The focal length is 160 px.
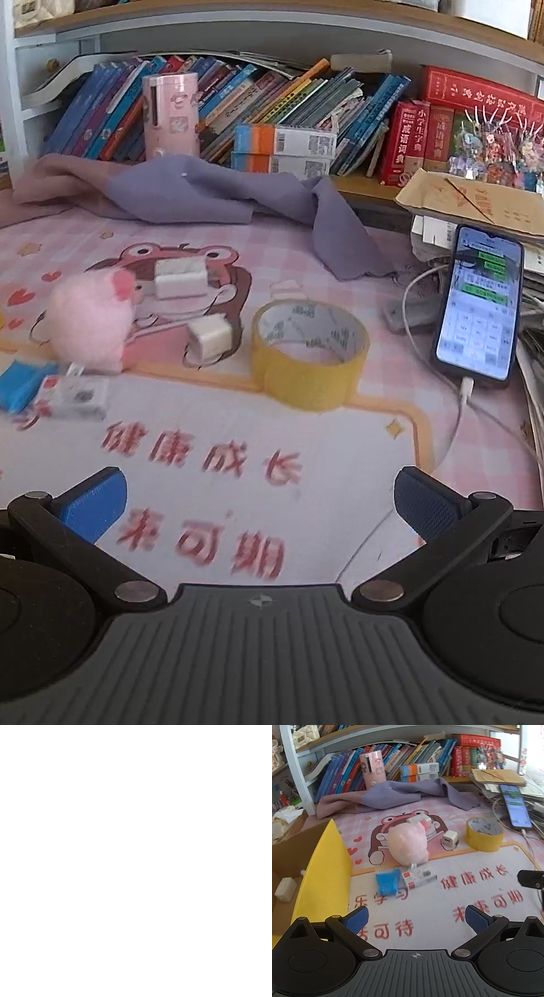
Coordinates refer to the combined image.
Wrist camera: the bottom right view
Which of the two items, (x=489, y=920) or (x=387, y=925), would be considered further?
(x=387, y=925)

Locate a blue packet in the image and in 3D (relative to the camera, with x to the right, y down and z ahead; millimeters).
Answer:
(387,882), at (-35, 37, 268)

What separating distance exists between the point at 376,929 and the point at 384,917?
24mm

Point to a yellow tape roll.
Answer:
(485,833)

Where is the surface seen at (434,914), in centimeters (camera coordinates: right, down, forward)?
(4.1, 8.2, 23.0)

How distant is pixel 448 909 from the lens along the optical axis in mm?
231

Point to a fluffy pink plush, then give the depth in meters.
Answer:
[408, 844], 0.263 meters

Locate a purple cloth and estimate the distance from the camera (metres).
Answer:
(396,798), 0.491 metres

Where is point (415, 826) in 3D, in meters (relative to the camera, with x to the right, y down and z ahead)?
(0.012, -0.060, 0.268)

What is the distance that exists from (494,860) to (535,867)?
10.2 centimetres

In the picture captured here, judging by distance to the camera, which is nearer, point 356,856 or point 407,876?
point 407,876

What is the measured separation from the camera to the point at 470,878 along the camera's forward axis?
26.6 centimetres

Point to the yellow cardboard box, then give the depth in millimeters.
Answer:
[329,875], 214 millimeters

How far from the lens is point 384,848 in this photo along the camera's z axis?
14.24 inches

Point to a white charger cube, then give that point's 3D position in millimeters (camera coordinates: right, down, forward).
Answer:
(450, 839), at (89, -46, 318)

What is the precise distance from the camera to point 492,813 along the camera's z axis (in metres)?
0.422

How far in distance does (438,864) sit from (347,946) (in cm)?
25.7

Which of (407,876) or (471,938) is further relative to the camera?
(407,876)

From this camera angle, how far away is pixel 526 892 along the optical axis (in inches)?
8.77

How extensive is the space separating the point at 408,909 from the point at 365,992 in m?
0.209

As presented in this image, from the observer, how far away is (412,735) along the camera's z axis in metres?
0.577

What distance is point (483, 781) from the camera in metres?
0.405

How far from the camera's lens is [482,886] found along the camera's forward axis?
252 millimetres
